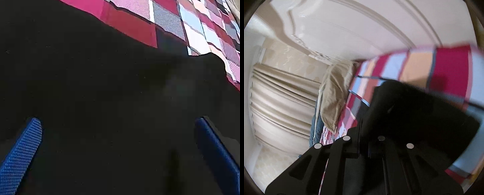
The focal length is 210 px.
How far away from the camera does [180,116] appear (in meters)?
0.164

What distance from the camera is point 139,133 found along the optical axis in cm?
14.1

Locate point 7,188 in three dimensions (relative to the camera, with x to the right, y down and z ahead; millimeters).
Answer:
(-45, 39, 70)

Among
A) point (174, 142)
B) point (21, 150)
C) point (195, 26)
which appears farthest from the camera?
point (195, 26)

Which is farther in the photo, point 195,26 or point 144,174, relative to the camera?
point 195,26

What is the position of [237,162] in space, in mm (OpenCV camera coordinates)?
(46, 28, 70)

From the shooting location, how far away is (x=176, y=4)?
338 millimetres

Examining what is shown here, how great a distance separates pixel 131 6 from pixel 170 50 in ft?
0.253

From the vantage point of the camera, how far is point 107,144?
12.7 cm

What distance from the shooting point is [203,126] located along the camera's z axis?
0.339ft

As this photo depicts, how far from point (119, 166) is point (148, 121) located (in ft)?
0.134

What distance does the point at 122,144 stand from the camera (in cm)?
13.1

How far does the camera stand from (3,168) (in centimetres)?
6.9

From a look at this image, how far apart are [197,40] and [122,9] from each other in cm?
15.0

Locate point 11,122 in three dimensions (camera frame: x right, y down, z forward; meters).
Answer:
(-0.062, 0.016, 0.106)

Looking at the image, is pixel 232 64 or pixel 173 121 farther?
pixel 232 64

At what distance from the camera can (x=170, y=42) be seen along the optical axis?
257mm

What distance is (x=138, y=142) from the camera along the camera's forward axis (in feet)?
0.452

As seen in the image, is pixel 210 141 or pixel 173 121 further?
pixel 173 121

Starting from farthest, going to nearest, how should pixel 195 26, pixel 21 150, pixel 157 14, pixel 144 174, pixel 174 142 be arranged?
pixel 195 26
pixel 157 14
pixel 174 142
pixel 144 174
pixel 21 150

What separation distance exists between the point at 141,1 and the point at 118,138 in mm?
212

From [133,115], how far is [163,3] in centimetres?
23.8
